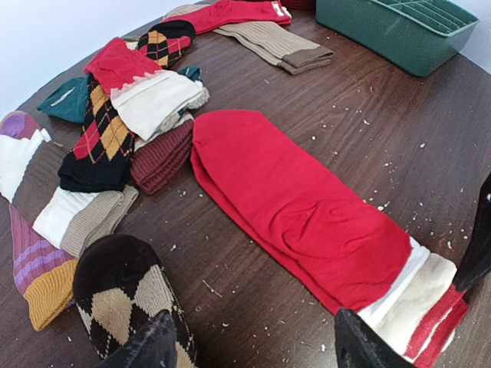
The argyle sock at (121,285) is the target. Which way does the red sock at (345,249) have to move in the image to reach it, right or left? left
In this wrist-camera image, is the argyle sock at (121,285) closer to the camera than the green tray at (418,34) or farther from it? closer
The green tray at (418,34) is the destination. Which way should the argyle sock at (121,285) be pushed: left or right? right
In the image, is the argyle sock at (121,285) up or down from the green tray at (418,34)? down
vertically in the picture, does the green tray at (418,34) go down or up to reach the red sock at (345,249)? down
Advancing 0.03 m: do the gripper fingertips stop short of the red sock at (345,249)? yes
